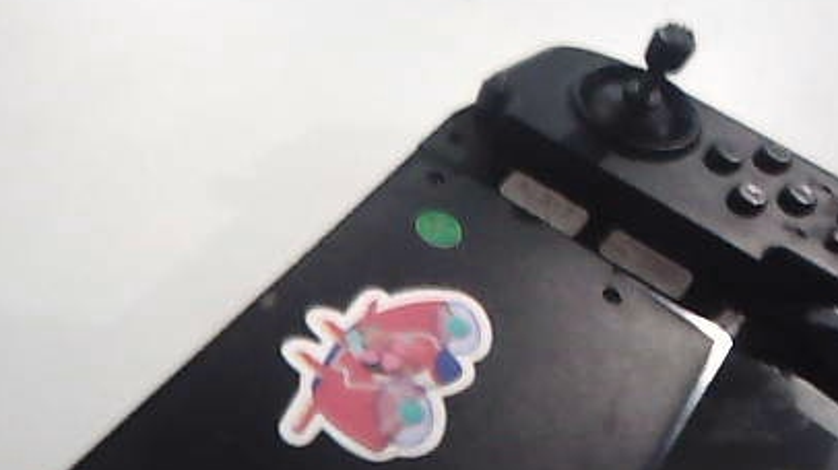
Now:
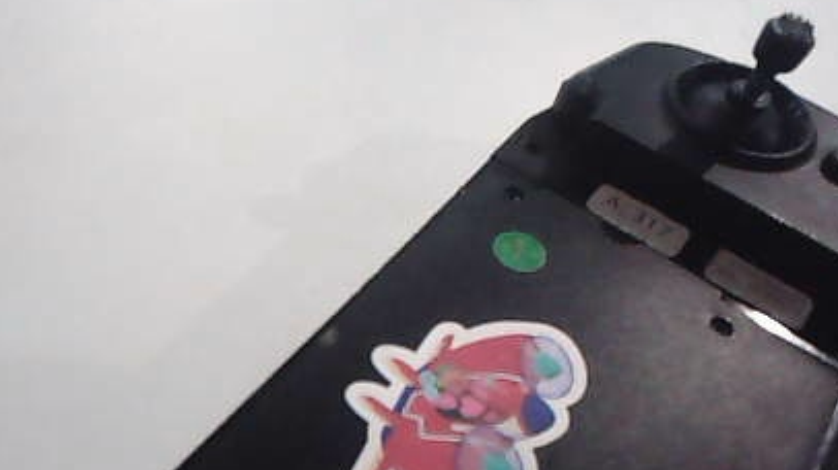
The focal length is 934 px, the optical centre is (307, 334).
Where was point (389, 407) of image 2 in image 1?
[319, 360]
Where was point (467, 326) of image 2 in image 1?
[390, 293]
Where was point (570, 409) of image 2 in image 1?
[476, 364]
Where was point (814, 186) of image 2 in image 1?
[697, 175]
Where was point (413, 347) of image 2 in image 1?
[342, 310]
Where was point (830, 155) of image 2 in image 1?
[713, 148]
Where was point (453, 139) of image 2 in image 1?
[389, 128]
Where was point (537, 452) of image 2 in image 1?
[446, 400]
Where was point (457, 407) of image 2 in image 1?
[378, 361]
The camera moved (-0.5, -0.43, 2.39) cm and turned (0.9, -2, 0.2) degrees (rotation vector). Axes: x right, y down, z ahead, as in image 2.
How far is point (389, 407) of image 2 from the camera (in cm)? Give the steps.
In image 1: (319, 360)
Lens distortion: small
Corrected for the turn = (319, 360) rotated by (-0.9, 2, -0.2) degrees = (352, 375)
Disparity in x = 352 - 389 = -37 px
Pixels from centre = 352 - 307 = 45 px
Depth = (focal length * move right - pixels from centre * move ahead) / disparity = (934 * (-0.5) - 45 * 2.39) / (-37) = (-467 - 107.55) / (-37) = -574.55 / (-37) = 15.5 cm
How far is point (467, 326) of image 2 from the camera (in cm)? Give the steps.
In image 1: (390, 293)
Lens distortion: small
Corrected for the turn = (390, 293) rotated by (-0.9, 2, -0.2) degrees = (423, 307)
Disparity in x = 423 - 467 = -44 px
Pixels from centre = 423 - 307 = 116 px
Depth = (focal length * move right - pixels from centre * move ahead) / disparity = (934 * (-0.5) - 116 * 2.39) / (-44) = (-467 - 277.24) / (-44) = -744.24 / (-44) = 16.9 cm
